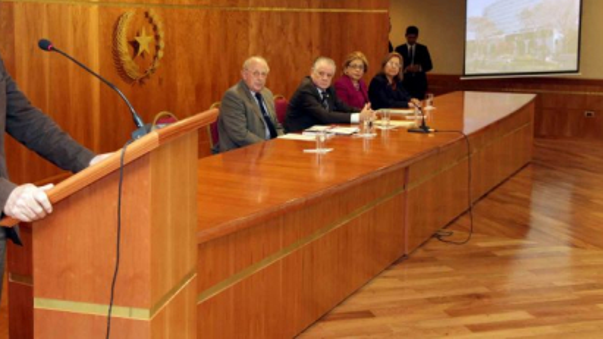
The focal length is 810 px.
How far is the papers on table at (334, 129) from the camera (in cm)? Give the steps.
Opposite edges: (305, 129), (358, 130)
True size across the line of sight ≈ 37.1 cm
Size in the image = √((358 − 305)² + (130 − 129)²) = 53 px
Depth = focal length × true size / size in the image = 810 × 37.1 / 53 = 567.0 cm
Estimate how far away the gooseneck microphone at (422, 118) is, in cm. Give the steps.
Opposite edges: (420, 106), (420, 133)
True size across the line of sight ≈ 19.3 cm
Size in the image = 133 − 106 = 27 px
Depth = focal length × true size / size in the image = 810 × 19.3 / 27 = 579.0 cm
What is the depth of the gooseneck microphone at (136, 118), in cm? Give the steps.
Opposite edges: (45, 38), (142, 136)
True size across the line of sight ≈ 35.4 cm
Size in the image = √((142 − 45)² + (136 − 38)²) = 138 px
Depth = focal length × true size / size in the image = 810 × 35.4 / 138 = 207.8 cm
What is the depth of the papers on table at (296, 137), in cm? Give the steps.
Opposite edges: (278, 136), (315, 139)
True size across the line of sight ≈ 24.2 cm
Size in the image = √((315 − 278)² + (139 − 136)²) = 37 px
Depth = focal length × true size / size in the image = 810 × 24.2 / 37 = 529.8 cm
